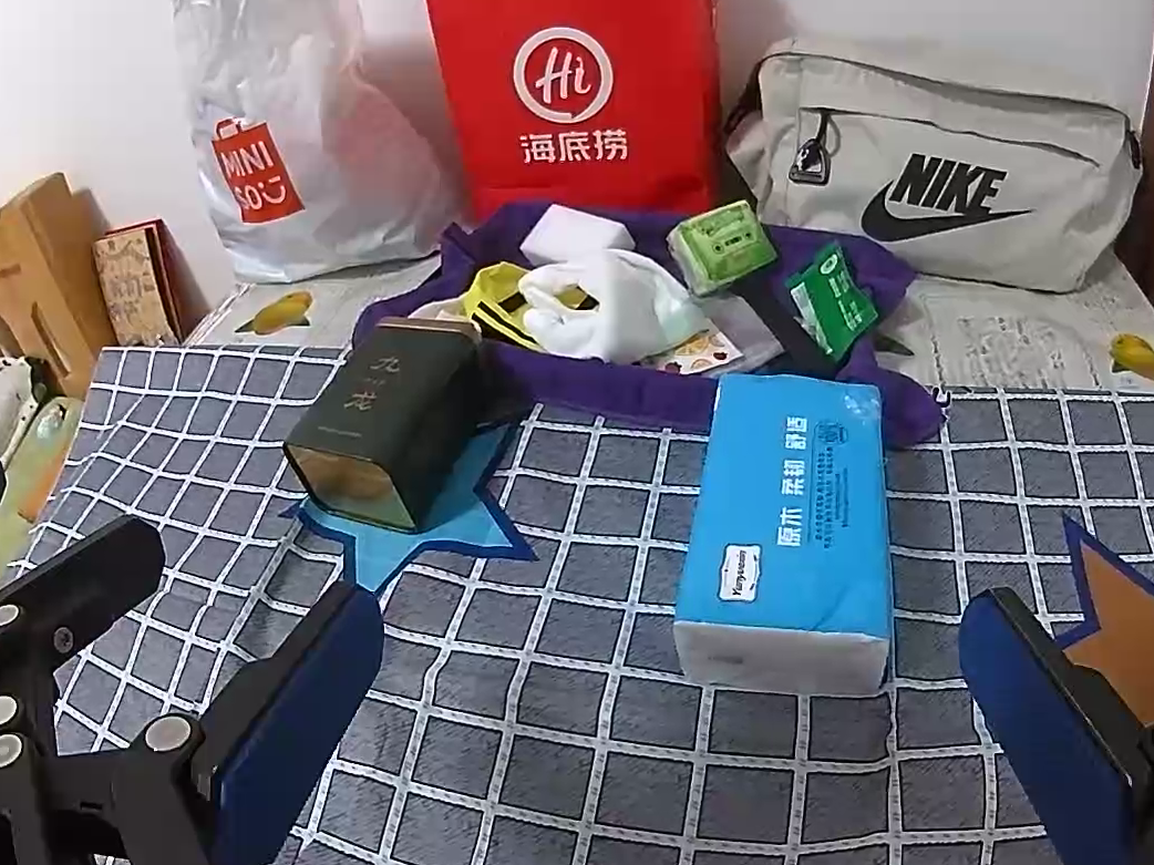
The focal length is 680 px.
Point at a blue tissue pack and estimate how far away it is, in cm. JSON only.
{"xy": [786, 533], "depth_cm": 28.2}
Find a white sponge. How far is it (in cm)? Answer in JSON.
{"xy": [576, 234], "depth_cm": 52.6}
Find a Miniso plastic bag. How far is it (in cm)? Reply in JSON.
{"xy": [271, 117], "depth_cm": 45.9}
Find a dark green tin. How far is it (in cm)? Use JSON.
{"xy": [393, 433], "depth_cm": 34.3}
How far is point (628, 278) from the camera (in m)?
0.442
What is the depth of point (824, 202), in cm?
52.8
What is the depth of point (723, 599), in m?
0.263
